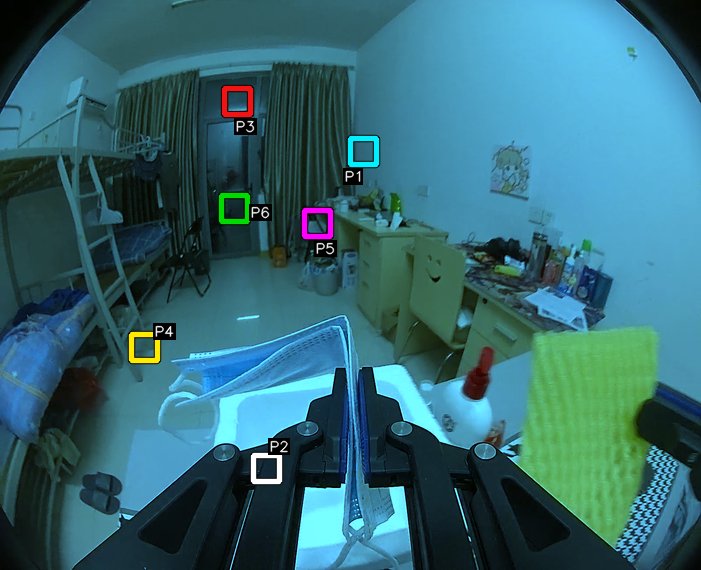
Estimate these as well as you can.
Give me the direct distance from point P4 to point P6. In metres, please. 2.31 m.
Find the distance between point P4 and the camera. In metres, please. 1.59 m.
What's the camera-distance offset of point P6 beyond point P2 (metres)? 3.17 m.
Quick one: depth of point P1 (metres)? 2.99 m.
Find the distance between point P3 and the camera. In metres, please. 2.57 m.
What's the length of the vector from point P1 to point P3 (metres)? 1.87 m.
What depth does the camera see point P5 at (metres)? 2.94 m.
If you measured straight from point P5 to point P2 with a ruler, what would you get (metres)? 3.06 m.
